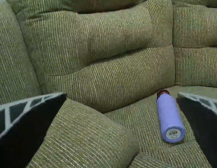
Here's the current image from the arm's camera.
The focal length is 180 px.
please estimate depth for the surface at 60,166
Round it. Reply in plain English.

The camera is separated from the surface at 60,166 by 37 cm.

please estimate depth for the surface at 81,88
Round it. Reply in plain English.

The camera is separated from the surface at 81,88 by 68 cm.

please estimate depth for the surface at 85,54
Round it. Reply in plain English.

The camera is separated from the surface at 85,54 by 67 cm.

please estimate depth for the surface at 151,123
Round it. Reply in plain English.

The camera is separated from the surface at 151,123 by 65 cm.

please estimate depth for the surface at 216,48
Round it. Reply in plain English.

The camera is separated from the surface at 216,48 by 84 cm.

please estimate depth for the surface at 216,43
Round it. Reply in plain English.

The camera is separated from the surface at 216,43 by 82 cm.

